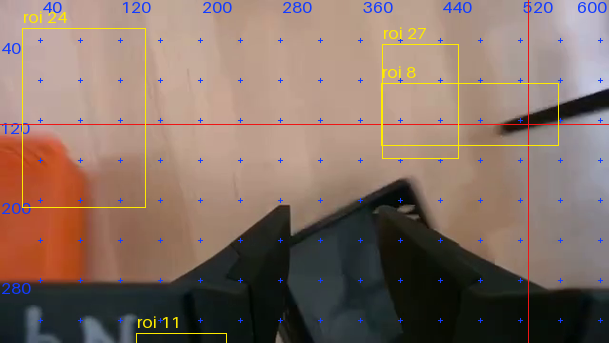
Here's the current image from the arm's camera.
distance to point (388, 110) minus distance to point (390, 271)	13.8 cm.
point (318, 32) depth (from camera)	23.9 cm.
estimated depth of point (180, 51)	20.8 cm.
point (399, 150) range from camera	22.5 cm.
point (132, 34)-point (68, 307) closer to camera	Point (68, 307).
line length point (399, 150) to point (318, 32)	11.0 cm.
